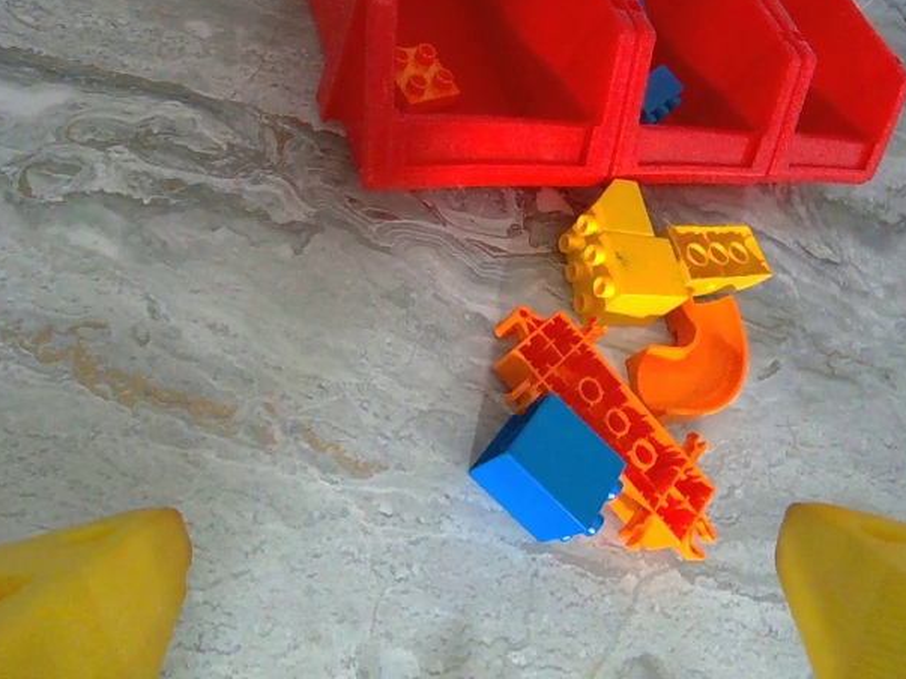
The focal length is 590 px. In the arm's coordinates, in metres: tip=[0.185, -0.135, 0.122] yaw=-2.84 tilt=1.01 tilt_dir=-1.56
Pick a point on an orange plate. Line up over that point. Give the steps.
Orange plate: at (622, 431)
Going straight down, the gripper lands at: (328, 588)
Error right in the picture ≈ 0.104 m
Error up in the picture ≈ 0.059 m
Picture right, in the arm's axes = (cos(yaw), sin(yaw)) = (cos(-2.84), sin(-2.84)) = (-0.955, -0.297)
Picture up, in the arm's axes = (-sin(yaw), cos(yaw)) = (0.297, -0.955)
Move = error right × picture right + error up × picture up = 0.104 × (-0.955, -0.297) + 0.059 × (0.297, -0.955) = (-0.082, -0.087) m
Target = tip + move = (0.185, -0.135) + (-0.082, -0.087) = (0.103, -0.222) m
Length of the move = √((-0.082)² + (-0.087)²) = 0.120 m
Lined up already (within 0.02 m)? 0.120 ≥ 0.02, so no
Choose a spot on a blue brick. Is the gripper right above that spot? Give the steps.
Blue brick: at (552, 466)
Going straight down, the gripper lands at: (328, 588)
Error right in the picture ≈ 0.064 m
Error up in the picture ≈ 0.039 m
Picture right, in the arm's axes = (cos(yaw), sin(yaw)) = (cos(-2.84), sin(-2.84)) = (-0.955, -0.297)
Picture up, in the arm's axes = (-sin(yaw), cos(yaw)) = (0.297, -0.955)
Move = error right × picture right + error up × picture up = 0.064 × (-0.955, -0.297) + 0.039 × (0.297, -0.955) = (-0.050, -0.056) m
Target = tip + move = (0.185, -0.135) + (-0.050, -0.056) = (0.135, -0.191) m
Length of the move = √((-0.050)² + (-0.056)²) = 0.075 m
Lined up (within 0.02 m)? 0.075 ≥ 0.02, so no
